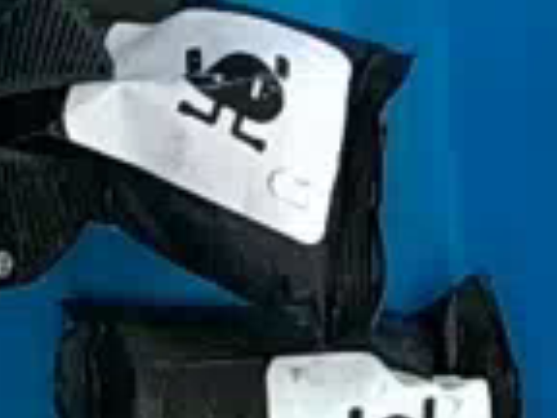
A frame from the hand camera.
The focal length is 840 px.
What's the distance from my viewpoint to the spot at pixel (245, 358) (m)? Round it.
0.21 m
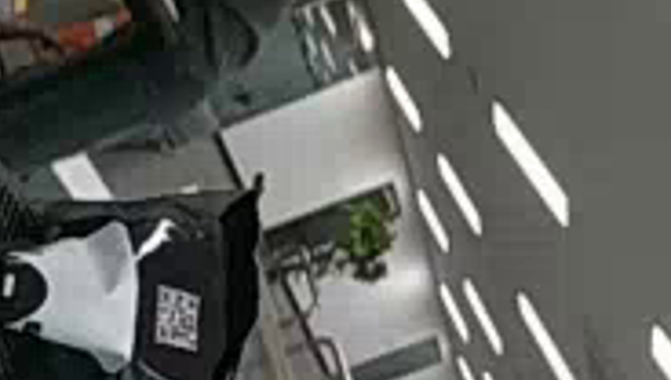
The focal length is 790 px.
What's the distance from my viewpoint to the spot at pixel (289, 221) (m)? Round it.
7.68 m
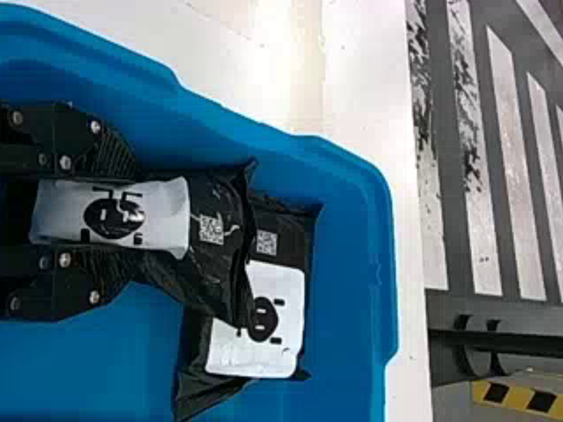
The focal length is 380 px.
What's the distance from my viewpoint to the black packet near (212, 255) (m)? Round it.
0.17 m
